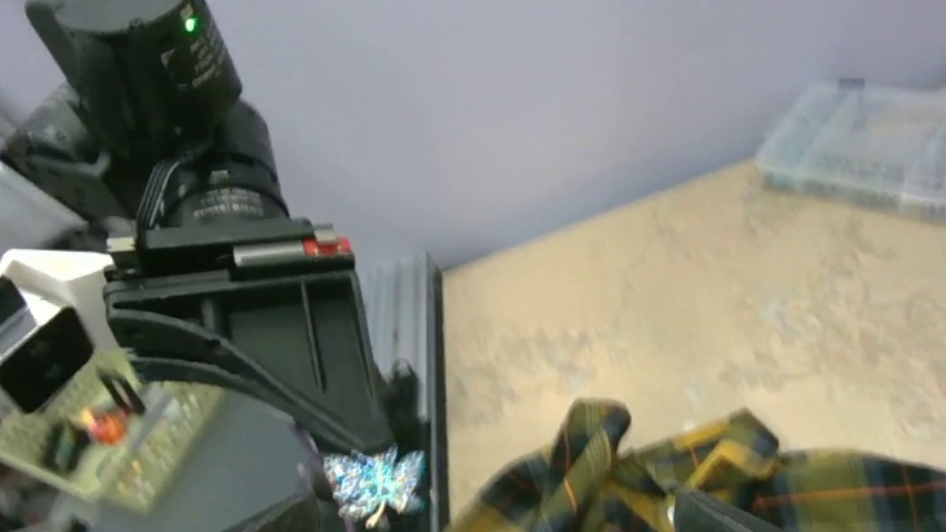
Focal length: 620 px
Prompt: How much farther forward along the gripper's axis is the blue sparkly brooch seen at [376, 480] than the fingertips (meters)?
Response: roughly 0.077 m

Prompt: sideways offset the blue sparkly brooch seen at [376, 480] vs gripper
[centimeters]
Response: left by 5.3 cm

